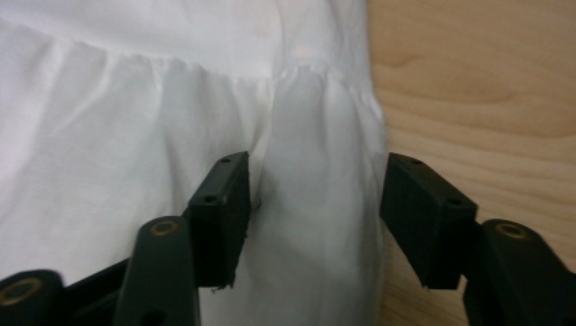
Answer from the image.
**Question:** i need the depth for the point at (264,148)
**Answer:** ~11.1 centimetres

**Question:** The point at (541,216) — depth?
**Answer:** ~12.5 centimetres

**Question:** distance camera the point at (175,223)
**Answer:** ~6.8 centimetres

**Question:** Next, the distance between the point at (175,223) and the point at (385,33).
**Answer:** ~14.5 centimetres

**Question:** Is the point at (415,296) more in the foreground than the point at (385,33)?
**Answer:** Yes

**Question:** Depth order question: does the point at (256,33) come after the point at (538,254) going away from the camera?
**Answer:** Yes

